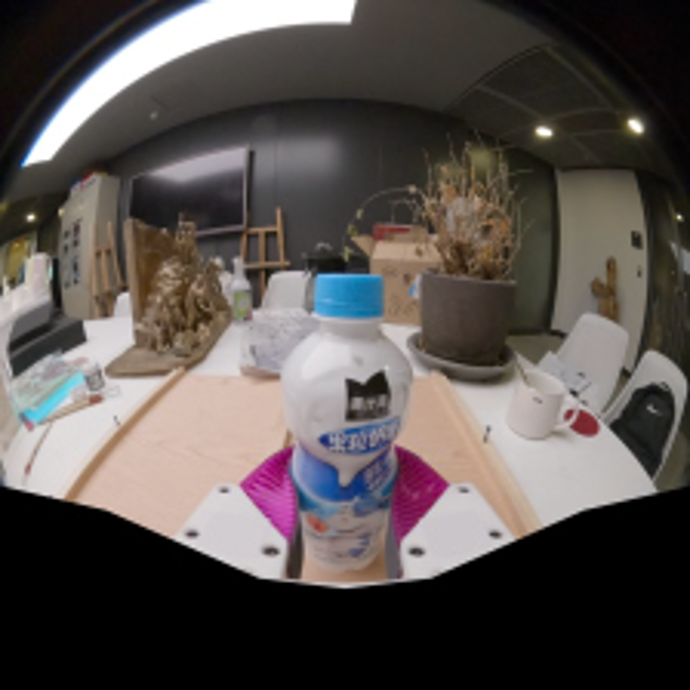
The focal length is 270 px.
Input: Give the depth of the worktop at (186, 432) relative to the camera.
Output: About 0.340 m.
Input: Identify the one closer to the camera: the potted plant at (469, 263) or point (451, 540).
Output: Point (451, 540).
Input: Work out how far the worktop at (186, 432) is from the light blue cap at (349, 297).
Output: About 0.381 m.
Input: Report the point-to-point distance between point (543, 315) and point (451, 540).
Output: About 4.269 m.
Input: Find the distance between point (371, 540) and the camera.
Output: About 0.121 m.
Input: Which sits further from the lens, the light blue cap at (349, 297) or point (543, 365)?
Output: Point (543, 365).
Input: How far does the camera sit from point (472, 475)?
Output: About 0.273 m.
